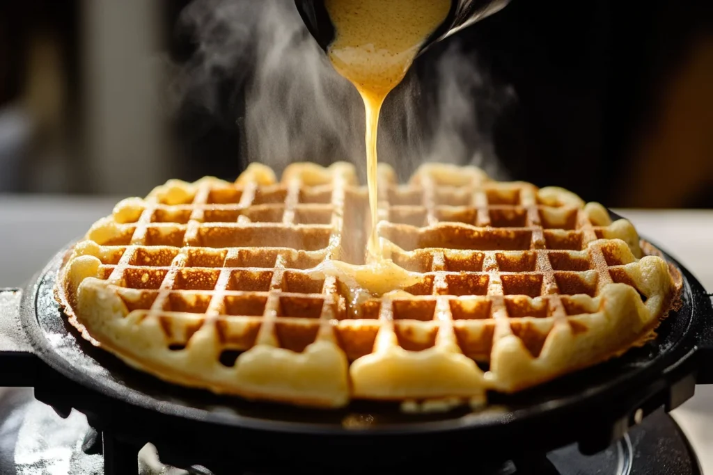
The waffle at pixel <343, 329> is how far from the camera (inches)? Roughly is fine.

13 in

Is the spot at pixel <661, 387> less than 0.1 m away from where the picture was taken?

no

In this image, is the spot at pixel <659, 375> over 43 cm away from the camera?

no

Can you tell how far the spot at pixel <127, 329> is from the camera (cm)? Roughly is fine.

33 cm

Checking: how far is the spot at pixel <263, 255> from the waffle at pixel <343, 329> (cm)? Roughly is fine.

6 cm

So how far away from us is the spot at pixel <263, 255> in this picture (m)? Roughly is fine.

0.39 m

